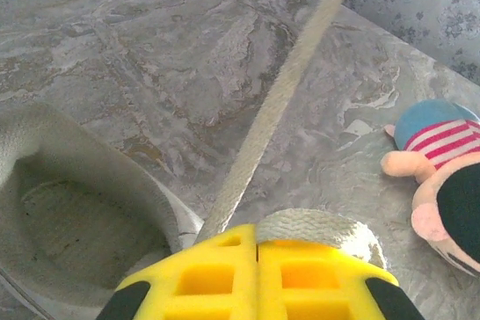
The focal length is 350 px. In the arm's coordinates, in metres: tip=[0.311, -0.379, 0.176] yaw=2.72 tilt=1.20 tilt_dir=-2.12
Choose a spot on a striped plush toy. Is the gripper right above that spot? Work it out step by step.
Striped plush toy: at (469, 197)
Going straight down, the gripper lands at: (253, 243)
Offset right in the picture ≈ 0.195 m
Offset up in the picture ≈ 0.088 m
Picture right, in the arm's axes = (cos(yaw), sin(yaw)) = (cos(2.72), sin(2.72)) = (-0.912, 0.409)
Picture up, in the arm's axes = (-sin(yaw), cos(yaw)) = (-0.409, -0.912)
Move = offset right * picture right + offset up * picture up = 0.195 * (-0.912, 0.409) + 0.088 * (-0.409, -0.912) = (-0.214, -0.001) m
New position = tip + move = (0.311, -0.379) + (-0.214, -0.001) = (0.097, -0.380) m
Distance to move = sqrt((-0.214)^2 + (-0.001)^2) = 0.214 m
Lined up (within 0.02 m)? 0.214 >= 0.02, so no
